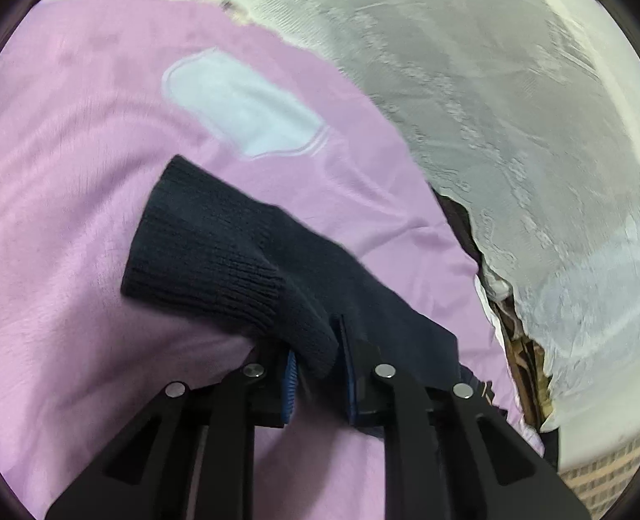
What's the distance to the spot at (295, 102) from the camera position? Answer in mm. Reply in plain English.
That's 220 millimetres.
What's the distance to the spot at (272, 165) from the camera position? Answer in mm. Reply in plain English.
That's 175 millimetres.
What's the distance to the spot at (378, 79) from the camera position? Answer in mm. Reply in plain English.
That's 420 millimetres.
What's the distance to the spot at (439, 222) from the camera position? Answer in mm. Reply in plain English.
That's 377 millimetres.
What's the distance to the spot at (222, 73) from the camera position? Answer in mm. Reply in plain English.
That's 177 millimetres.
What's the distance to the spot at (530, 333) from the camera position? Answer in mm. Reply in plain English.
That's 460 millimetres.
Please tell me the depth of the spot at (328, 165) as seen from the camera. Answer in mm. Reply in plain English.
Looks like 212 millimetres.
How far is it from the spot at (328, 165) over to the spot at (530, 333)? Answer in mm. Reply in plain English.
~641 millimetres
